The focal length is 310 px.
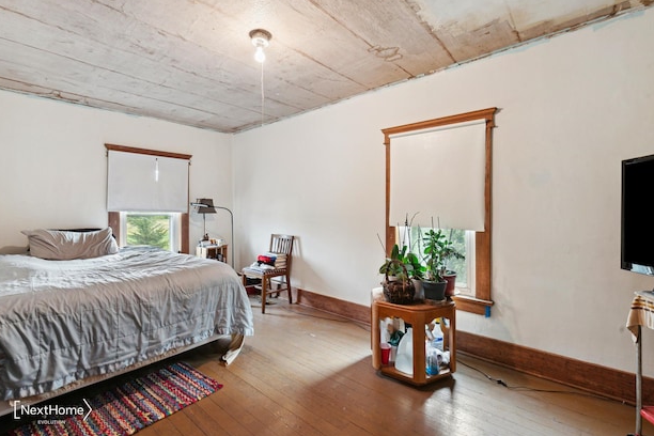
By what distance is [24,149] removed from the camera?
3.46 meters

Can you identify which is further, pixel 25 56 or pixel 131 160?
pixel 131 160

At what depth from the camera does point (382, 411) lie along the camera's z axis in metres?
1.99

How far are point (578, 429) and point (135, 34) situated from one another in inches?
153

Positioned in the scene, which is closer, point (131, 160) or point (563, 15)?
point (563, 15)

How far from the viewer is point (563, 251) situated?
2294 millimetres

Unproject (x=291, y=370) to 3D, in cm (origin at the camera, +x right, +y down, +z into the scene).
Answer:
(-28, 121, 251)

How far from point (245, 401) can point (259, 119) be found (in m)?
3.55

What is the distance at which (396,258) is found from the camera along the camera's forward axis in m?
2.49

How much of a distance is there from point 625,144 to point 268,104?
335 cm

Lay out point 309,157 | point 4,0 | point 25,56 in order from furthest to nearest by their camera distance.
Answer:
1. point 309,157
2. point 25,56
3. point 4,0

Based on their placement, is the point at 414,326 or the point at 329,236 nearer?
the point at 414,326

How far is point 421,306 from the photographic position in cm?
230

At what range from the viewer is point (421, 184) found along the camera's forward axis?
299 centimetres

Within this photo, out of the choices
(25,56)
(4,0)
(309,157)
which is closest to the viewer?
(4,0)

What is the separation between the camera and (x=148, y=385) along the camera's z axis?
2287 millimetres

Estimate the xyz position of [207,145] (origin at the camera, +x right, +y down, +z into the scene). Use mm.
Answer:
(-1898, -1153, 5015)

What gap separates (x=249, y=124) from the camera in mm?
4746

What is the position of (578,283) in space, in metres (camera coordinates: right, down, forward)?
(1.81, 0.47, 2.23)

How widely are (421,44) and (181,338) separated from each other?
2935mm

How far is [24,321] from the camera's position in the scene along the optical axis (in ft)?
5.75

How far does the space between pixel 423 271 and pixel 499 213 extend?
0.80 m

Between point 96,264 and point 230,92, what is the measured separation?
2176mm
